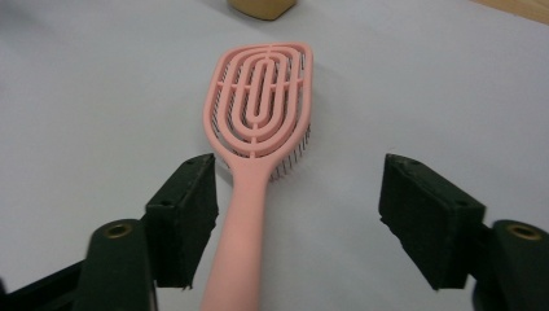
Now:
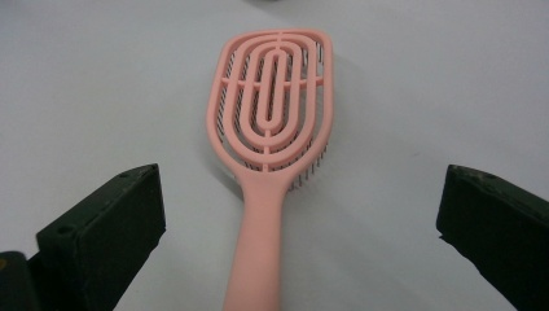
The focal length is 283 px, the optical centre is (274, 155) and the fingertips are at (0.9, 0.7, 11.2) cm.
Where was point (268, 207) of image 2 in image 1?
[253, 186]
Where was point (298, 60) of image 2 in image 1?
[283, 66]
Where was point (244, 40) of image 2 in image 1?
[238, 52]
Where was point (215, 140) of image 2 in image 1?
[210, 133]
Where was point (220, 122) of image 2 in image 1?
[215, 118]
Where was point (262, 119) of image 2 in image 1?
[251, 115]
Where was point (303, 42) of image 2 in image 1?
[289, 52]
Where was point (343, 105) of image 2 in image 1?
[326, 107]
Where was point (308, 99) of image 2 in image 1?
[290, 97]
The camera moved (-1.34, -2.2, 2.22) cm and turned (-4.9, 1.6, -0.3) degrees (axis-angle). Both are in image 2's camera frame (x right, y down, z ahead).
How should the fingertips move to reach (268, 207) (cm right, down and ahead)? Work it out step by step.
In image 1: (253, 186)
Lens distortion: small
Without the rotation = (253, 186) rotated by (4.9, -1.6, 0.3) degrees = (245, 162)
Shift in y = 162 - 207 = -45 px
Pixels from centre = 162 - 155 = 7 px
Depth = (focal length · move down - pixels from centre · move ahead) / shift = (283 · (-2.2) - 7 · 2.22) / (-45) = (-622.6 - 15.54) / (-45) = -638.14 / (-45) = 14.2 cm
Right of the camera = (x - centre x) · depth / focal length = (268 - 274) · 14.2 / 283 = -0.3 cm
Down from the camera = (y - centre y) · depth / focal length = (207 - 155) · 14.2 / 283 = 2.6 cm
From the fingertips = (right, down, depth) - fingertips = (-0.3, 2.6, 14.2) - (0.9, 0.7, 11.2) = (-1.2, 1.9, 3.0) cm
Between the fingers? no
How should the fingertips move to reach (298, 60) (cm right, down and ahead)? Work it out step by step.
In image 1: (283, 66)
Lens distortion: small
Without the rotation = (283, 66) rotated by (4.9, -1.6, 0.3) degrees = (276, 39)
Shift in x = 276 - 298 = -22 px
Pixels from centre = 276 - 274 = 2 px
Depth = (focal length · move right - pixels from centre · move ahead) / shift = (283 · (-1.34) - 2 · 2.22) / (-22) = (-379.22 - 4.44) / (-22) = -383.66 / (-22) = 17.4 cm
Right of the camera = (x - centre x) · depth / focal length = (298 - 274) · 17.4 / 283 = 1.5 cm
Down from the camera = (y - centre y) · depth / focal length = (60 - 155) · 17.4 / 283 = -5.8 cm
From the fingertips = (right, down, depth) - fingertips = (1.5, -5.8, 17.4) - (0.9, 0.7, 11.2) = (0.6, -6.5, 6.2) cm
Between the fingers? no
